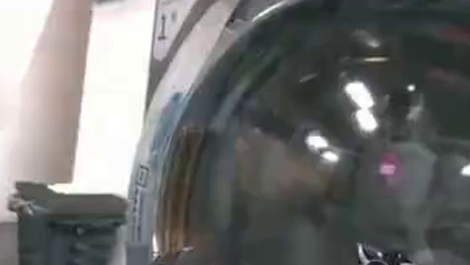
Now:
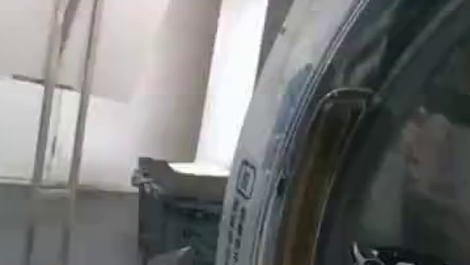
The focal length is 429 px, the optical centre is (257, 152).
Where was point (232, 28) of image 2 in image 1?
[102, 54]
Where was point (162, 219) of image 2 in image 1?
[47, 238]
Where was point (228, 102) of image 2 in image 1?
[103, 124]
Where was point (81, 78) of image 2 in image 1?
out of view
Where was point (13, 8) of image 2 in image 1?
out of view
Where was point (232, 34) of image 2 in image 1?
[102, 61]
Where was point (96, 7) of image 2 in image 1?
out of view
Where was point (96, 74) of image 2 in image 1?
out of view
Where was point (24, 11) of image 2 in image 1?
out of view
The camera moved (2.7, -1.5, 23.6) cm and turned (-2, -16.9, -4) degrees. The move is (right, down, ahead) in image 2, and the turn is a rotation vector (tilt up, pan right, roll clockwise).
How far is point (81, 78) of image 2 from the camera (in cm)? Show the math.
Match in image 1: out of view, so can't triangulate
Estimated depth ≈ 137.0 cm
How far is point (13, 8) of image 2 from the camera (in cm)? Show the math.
Match in image 1: out of view, so can't triangulate
Estimated depth ≈ 118.5 cm
